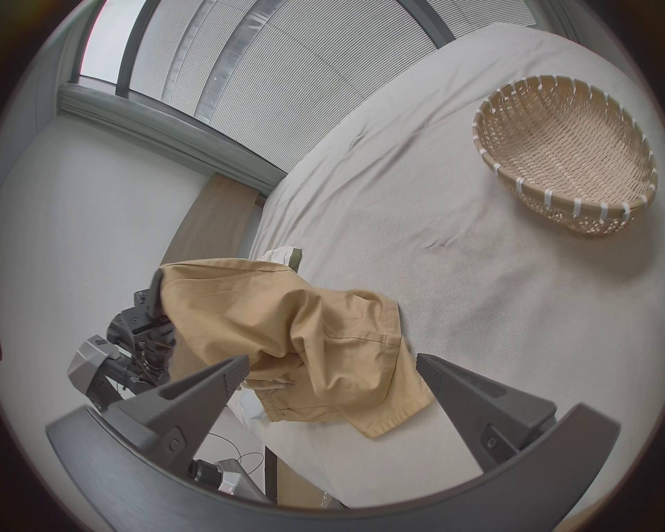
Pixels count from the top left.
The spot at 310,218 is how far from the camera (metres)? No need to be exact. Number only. 0.61
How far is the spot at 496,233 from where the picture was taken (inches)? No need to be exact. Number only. 7
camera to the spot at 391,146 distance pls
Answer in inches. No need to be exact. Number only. 16
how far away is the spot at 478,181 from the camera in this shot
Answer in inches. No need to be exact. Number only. 8
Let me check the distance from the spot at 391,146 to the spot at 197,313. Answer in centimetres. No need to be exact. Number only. 53
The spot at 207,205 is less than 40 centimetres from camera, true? no
